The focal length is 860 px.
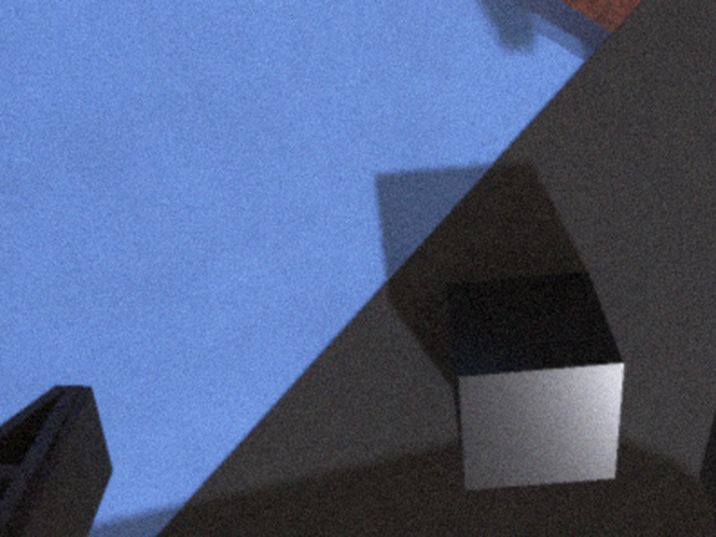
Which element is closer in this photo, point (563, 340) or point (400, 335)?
point (563, 340)

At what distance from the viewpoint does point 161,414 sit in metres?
0.178

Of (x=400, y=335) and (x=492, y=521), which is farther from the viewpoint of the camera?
(x=492, y=521)

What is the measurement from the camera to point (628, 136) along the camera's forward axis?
5.60 inches

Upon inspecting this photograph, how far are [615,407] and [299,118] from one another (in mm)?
70

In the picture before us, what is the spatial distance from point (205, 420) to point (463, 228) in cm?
6.8

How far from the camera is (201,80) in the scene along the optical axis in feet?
0.453

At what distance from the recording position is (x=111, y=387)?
0.571ft

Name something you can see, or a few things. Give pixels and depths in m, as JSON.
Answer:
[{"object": "block", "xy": [534, 380], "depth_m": 0.137}]

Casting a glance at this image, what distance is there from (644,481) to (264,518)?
8.5cm

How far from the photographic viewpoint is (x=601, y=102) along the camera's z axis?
0.139m

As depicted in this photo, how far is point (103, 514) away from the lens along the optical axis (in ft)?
0.639

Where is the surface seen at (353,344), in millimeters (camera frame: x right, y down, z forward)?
(-1, 15, 167)

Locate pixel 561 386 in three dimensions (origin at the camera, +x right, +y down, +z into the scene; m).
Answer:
(0.033, 0.019, 0.138)

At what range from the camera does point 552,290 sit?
15.4 centimetres

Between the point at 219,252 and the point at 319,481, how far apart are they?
0.061 meters

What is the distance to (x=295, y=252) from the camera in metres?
0.156
